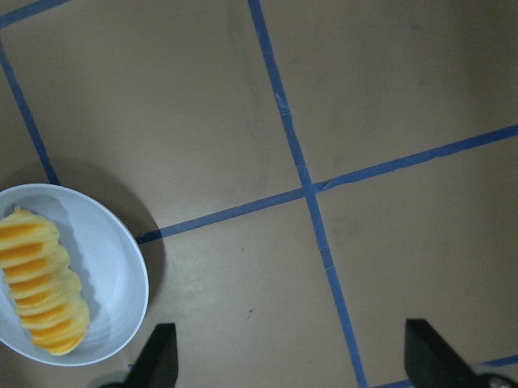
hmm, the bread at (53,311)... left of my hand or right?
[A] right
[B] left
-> B
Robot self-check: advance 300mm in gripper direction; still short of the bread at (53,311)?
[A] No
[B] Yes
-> A
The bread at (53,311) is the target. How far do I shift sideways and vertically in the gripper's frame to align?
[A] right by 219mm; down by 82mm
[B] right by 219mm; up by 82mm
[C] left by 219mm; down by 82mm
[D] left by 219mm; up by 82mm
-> C
